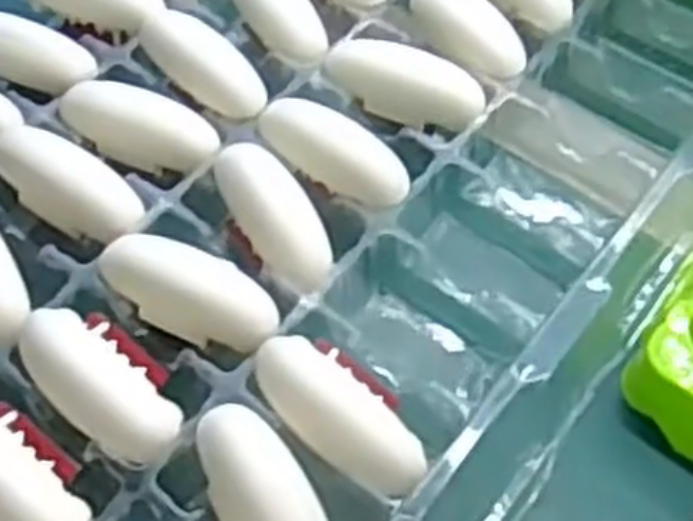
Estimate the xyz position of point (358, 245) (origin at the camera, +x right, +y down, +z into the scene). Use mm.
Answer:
(4, -6, 399)

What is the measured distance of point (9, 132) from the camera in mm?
415

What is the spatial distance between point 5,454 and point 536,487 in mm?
177

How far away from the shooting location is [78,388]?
363mm

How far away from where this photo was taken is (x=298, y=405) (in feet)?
1.180

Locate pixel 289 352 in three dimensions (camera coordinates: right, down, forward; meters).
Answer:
(-0.019, 0.031, 0.367)

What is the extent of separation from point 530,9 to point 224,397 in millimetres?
228

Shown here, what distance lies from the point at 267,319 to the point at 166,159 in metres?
0.090

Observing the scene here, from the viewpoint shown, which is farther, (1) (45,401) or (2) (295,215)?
(2) (295,215)

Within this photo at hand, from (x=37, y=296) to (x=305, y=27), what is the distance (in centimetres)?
16.3

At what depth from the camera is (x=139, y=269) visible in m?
0.379

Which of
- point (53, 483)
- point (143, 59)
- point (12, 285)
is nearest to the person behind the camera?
point (53, 483)

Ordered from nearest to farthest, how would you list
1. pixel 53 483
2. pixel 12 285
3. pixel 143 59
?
pixel 53 483
pixel 12 285
pixel 143 59

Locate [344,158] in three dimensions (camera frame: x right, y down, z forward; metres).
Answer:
(-0.001, -0.040, 0.415)

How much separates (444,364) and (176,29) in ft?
0.594

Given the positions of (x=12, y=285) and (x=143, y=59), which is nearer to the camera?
(x=12, y=285)

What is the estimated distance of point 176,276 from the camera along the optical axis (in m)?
0.379

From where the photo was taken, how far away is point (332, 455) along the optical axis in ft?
1.163

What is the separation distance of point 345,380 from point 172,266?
7.3 centimetres

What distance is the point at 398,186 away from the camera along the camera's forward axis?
409 mm

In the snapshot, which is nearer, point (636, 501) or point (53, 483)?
point (53, 483)

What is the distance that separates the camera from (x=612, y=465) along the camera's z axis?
39.1 cm

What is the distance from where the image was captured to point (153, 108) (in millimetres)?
432
